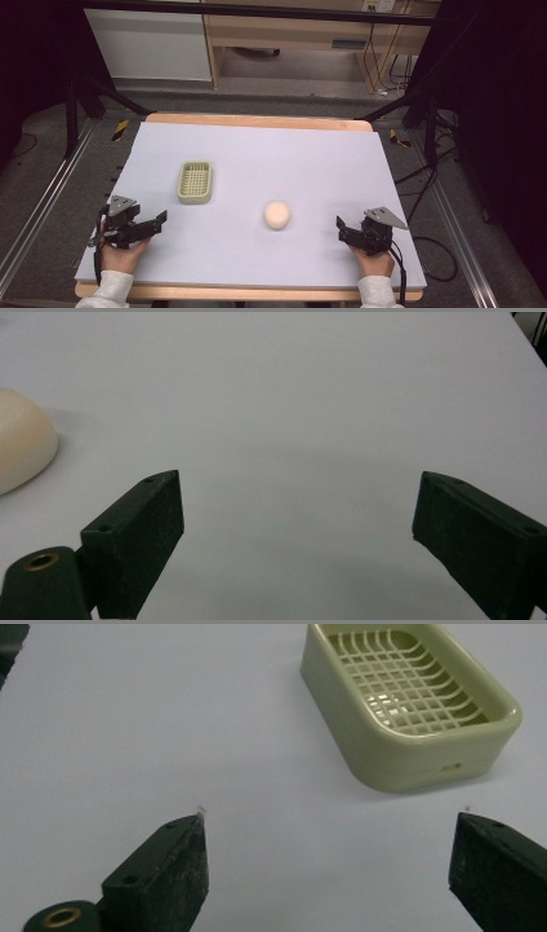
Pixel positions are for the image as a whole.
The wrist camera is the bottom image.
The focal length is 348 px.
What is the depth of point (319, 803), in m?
0.17
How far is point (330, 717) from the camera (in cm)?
19.5
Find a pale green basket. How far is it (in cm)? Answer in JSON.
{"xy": [409, 699], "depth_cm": 19.4}
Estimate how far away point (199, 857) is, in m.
0.09
